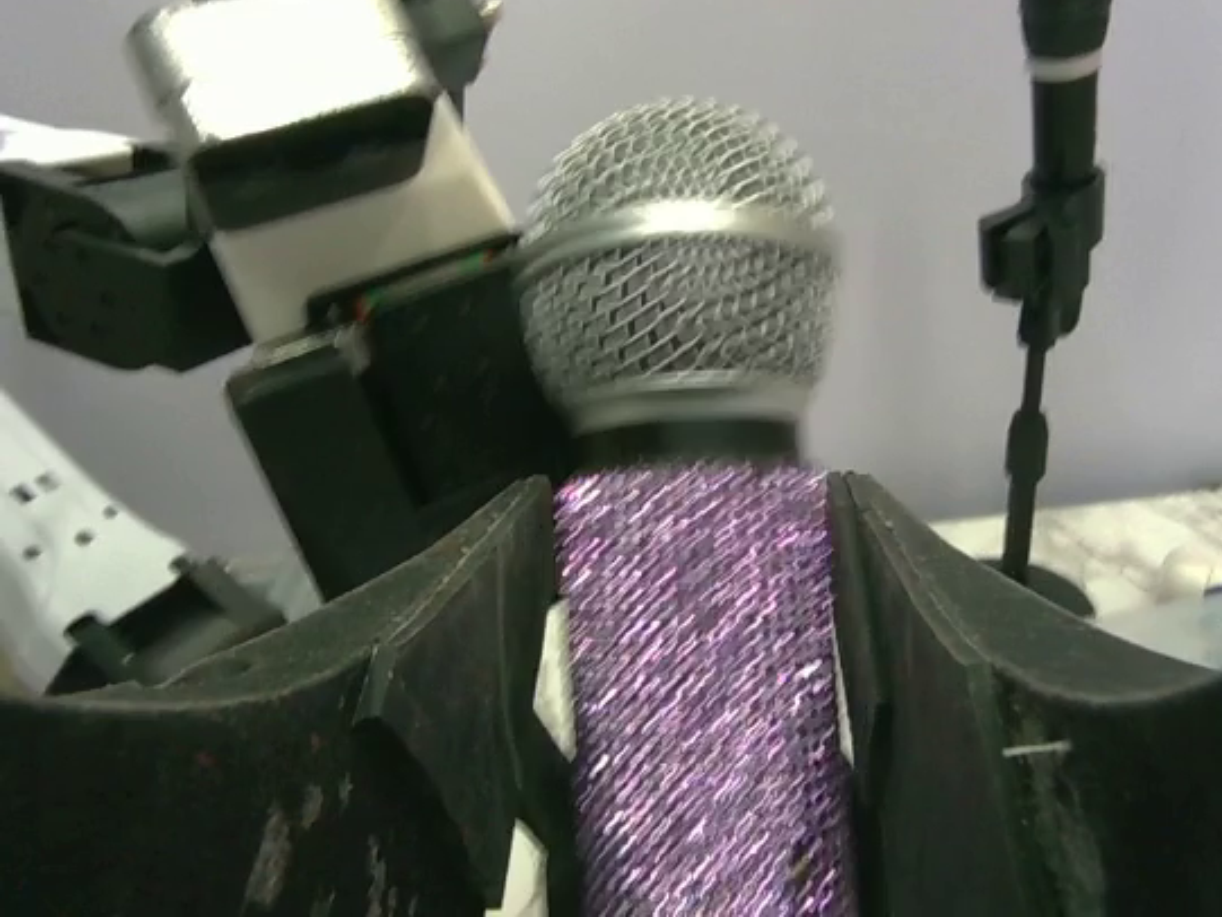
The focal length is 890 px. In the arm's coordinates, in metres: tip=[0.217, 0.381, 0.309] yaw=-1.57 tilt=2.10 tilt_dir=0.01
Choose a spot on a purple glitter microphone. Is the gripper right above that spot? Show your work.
Purple glitter microphone: pixel (681, 272)
Where the gripper would land: (695, 497)
Gap right in the picture ≈ -0.001 m
Gap up in the picture ≈ -0.004 m
Picture right, in the arm's axes = (cos(yaw), sin(yaw)) = (cos(-1.57), sin(-1.57)) = (0.001, -1.000)
Picture up, in the arm's axes = (-sin(yaw), cos(yaw)) = (1.000, 0.001)
Move = gap right × picture right + gap up × picture up = -0.001 × (0.001, -1.000) + (-0.004) × (1.000, 0.001) = (-0.004, 0.001) m
Target = tip + move = (0.217, 0.381) + (-0.004, 0.001) = (0.213, 0.382) m
Length of the move = √((-0.004)² + 0.001²) = 0.004 m
Lined up (within 0.02 m)? 0.004 < 0.02, so yes
